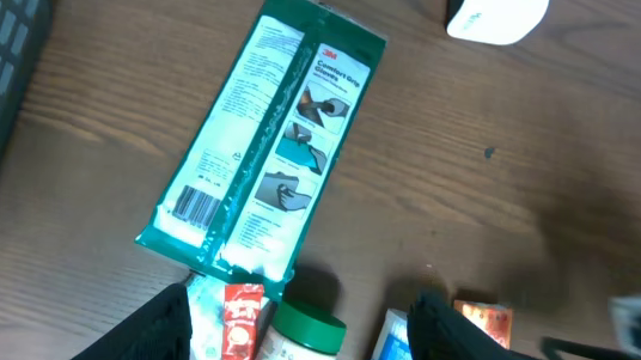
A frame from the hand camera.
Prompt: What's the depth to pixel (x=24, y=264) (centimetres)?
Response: 34.9

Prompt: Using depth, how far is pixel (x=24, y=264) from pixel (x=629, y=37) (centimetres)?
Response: 71.5

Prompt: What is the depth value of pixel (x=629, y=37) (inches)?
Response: 19.1

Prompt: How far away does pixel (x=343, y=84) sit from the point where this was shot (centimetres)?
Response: 40.5

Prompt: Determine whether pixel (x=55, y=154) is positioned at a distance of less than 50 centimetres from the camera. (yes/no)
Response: yes

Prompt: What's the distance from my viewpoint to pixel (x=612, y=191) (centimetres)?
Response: 46.2

